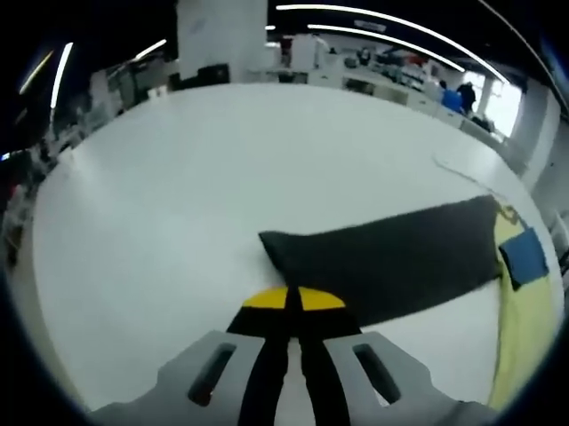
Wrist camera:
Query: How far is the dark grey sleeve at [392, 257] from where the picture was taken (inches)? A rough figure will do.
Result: 6 in
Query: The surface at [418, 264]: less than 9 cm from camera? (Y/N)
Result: N
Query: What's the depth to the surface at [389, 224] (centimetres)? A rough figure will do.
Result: 18 cm
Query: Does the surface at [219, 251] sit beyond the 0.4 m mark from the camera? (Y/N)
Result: N
